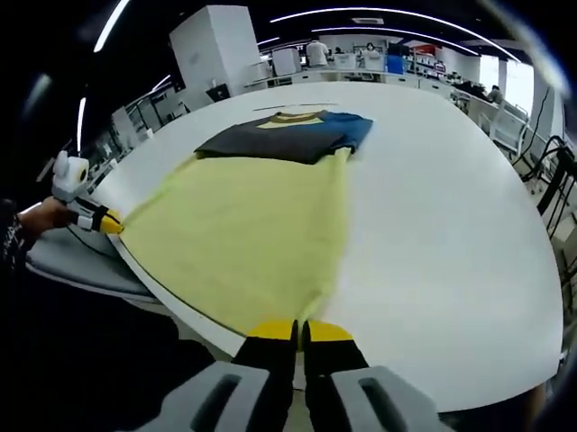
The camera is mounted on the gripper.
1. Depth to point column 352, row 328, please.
11.0cm
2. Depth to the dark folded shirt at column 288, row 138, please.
28.6cm
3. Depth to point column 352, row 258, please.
14.4cm
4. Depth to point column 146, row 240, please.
20.5cm
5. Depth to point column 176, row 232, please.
20.1cm
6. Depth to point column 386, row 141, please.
25.7cm
